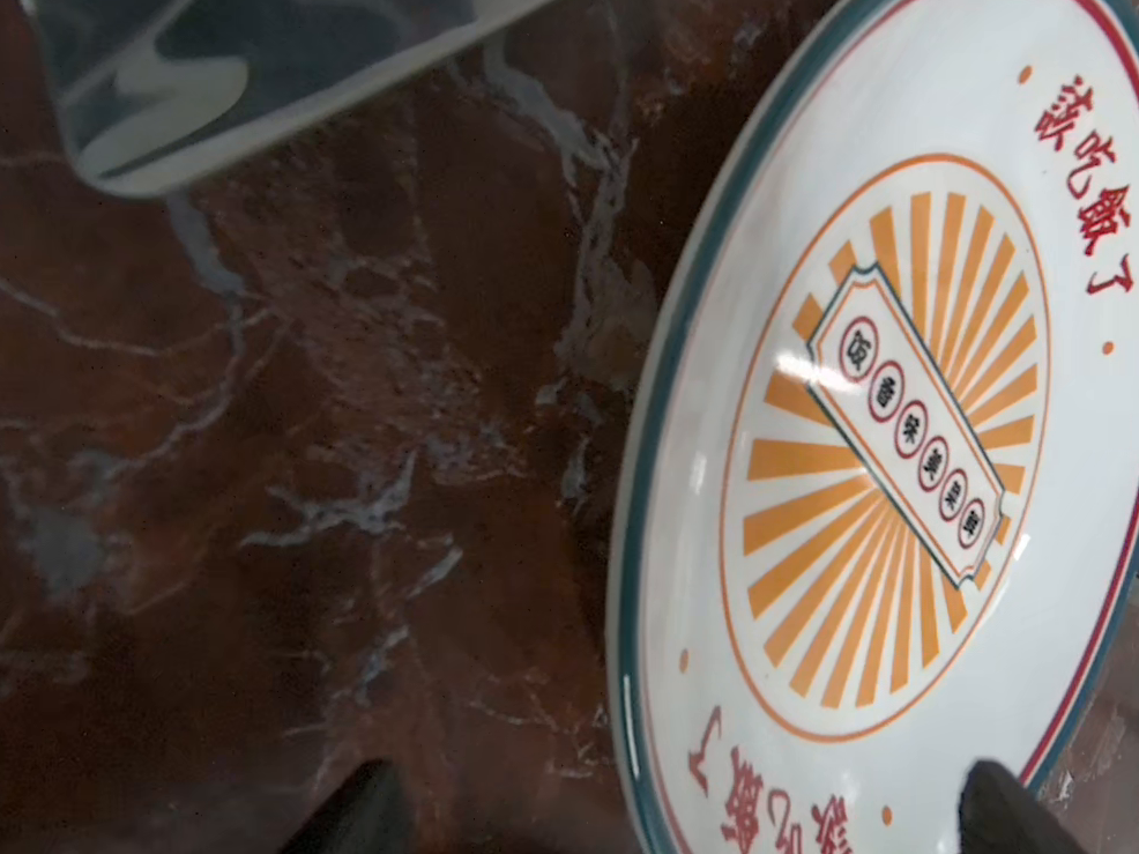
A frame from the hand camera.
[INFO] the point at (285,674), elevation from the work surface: 0 inches
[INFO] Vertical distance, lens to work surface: 4 inches
